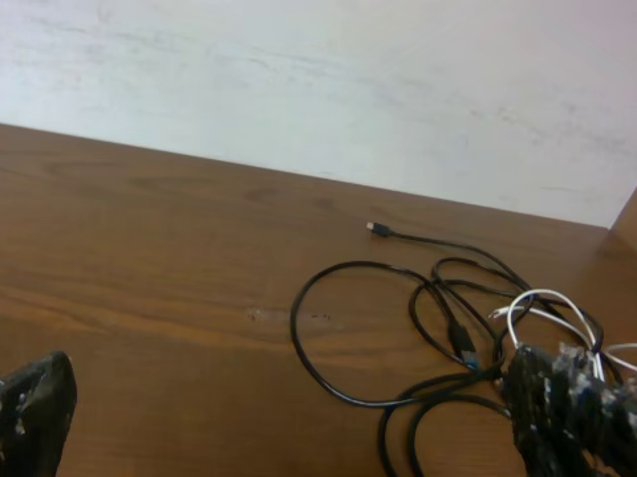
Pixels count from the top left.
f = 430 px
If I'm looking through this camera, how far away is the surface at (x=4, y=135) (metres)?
0.52 m.
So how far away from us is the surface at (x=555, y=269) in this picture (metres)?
0.55 m.
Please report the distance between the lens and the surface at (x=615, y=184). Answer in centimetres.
67 cm.
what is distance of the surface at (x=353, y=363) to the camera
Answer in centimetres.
34 cm.
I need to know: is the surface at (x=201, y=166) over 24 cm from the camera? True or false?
True.
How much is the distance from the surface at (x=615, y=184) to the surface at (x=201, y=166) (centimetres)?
61 cm.
